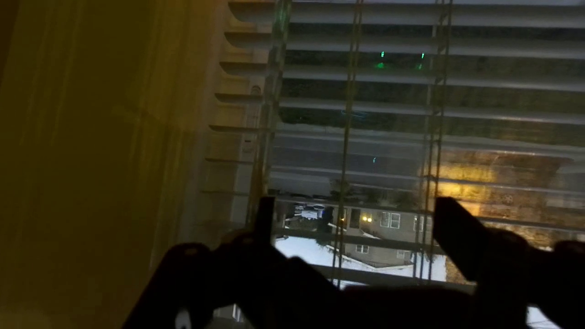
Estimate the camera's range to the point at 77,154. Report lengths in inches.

7.1 in

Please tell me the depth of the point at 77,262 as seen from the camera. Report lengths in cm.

17.8 cm

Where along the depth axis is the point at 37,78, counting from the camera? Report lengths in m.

0.183 m

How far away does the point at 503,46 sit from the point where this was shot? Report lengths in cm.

20.9 cm

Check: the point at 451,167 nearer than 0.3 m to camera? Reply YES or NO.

YES

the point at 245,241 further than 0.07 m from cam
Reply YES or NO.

YES

